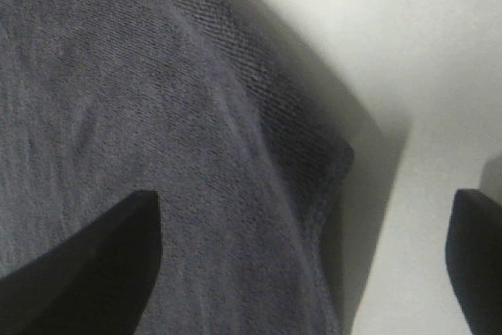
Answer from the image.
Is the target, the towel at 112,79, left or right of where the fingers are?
Left
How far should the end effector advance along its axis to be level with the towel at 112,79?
0.103m
